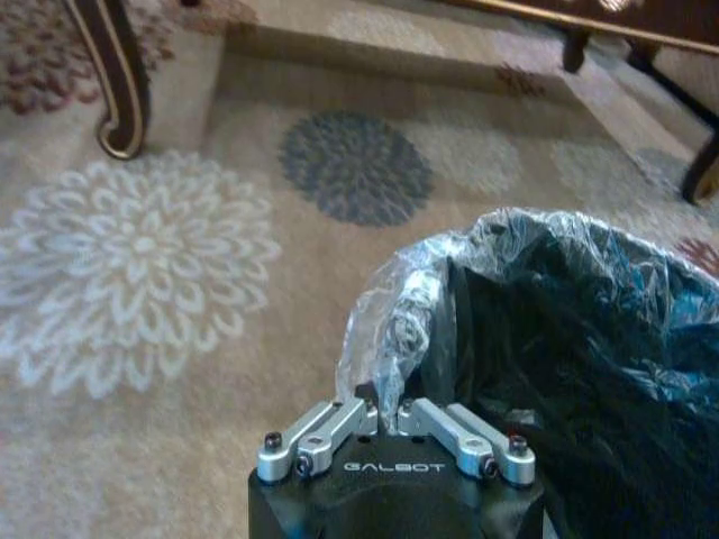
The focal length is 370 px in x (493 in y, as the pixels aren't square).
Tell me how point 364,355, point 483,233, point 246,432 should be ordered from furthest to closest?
point 246,432 → point 483,233 → point 364,355

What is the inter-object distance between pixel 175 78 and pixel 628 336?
1023 millimetres

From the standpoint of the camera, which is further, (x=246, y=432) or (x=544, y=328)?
(x=246, y=432)

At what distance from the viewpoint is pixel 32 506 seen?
1.276 feet

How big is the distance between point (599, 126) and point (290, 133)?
1.055 metres

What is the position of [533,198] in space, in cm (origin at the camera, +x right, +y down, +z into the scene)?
(42.3, -13.5, 91.3)

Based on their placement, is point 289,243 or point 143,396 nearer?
point 143,396

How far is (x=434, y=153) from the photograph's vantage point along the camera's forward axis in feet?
3.093

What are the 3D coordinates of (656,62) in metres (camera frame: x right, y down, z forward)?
(1.339, -0.713, 1.666)

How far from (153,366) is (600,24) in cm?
91.8

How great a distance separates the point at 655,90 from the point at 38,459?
2158 millimetres

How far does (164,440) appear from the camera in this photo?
1.473 feet

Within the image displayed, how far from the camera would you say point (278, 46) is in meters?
1.126

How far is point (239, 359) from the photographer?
20.79 inches

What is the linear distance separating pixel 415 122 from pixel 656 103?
3.857 ft

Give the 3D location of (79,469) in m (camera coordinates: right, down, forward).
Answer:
(-0.328, 0.173, 0.416)

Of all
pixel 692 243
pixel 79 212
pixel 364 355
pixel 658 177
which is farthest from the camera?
pixel 658 177

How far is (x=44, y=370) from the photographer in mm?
469

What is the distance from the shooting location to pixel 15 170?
0.647 meters

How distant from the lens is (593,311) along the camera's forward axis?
0.217 metres

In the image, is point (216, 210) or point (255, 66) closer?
point (216, 210)

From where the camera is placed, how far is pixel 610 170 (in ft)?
3.515

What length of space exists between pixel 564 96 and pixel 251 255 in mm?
1253
